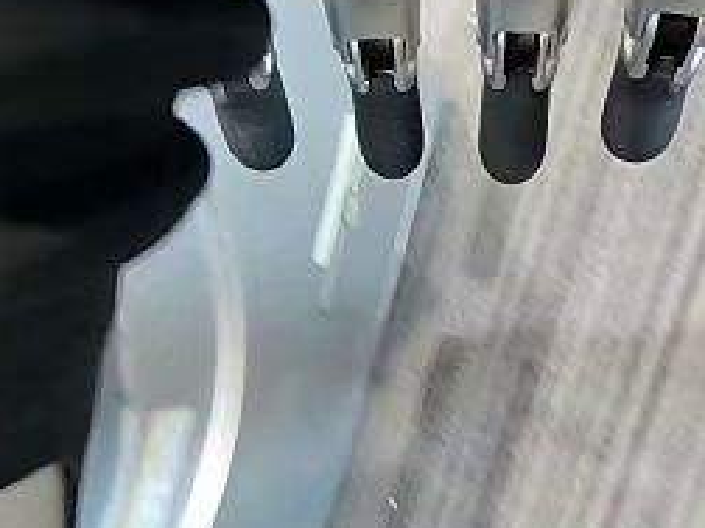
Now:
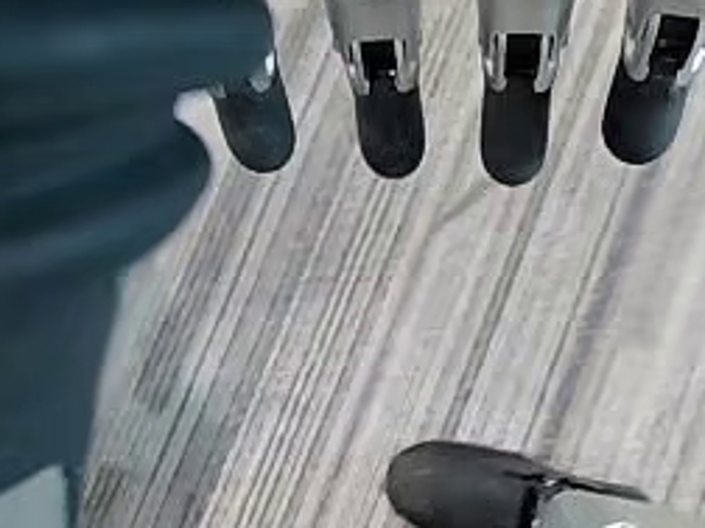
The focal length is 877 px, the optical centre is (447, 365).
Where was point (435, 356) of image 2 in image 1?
out of view
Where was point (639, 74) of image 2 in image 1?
on the gripper
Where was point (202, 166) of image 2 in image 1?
on the gripper
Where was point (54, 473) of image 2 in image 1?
on the gripper
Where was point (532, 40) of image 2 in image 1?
on the gripper
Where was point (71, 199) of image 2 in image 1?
on the gripper
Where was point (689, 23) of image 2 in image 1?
on the gripper
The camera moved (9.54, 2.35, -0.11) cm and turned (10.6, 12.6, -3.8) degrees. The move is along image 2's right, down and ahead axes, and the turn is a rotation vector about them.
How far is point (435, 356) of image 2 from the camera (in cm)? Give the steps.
Match in image 1: out of view, so can't triangulate
Depth ~ 60.4 cm
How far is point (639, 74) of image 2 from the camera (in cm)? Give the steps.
Match in image 1: it moves with the camera, so can't triangulate
Depth ~ 17.4 cm
